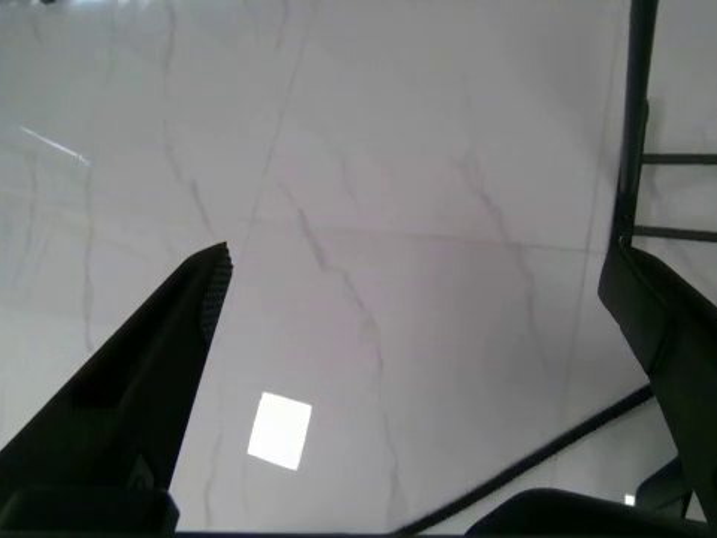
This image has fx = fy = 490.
Prompt: please estimate depth for the point at (459, 162)
Measure in inches.
Response: 40.6 inches.

Prompt: Which object lies further away from the lens, the point at (18, 136) or the point at (338, 278)?
Response: The point at (18, 136).

Prompt: Could you check which is nearer to the camera, the point at (575, 256) or the point at (66, 266)?
Response: The point at (575, 256).

Prompt: Taking depth into account, what's the distance between the point at (592, 24) and the point at (575, 256) in inches?
Response: 20.2 inches.

Prompt: distance the point at (66, 266) and the point at (18, 136)
Measure in inches.
Response: 25.1 inches.

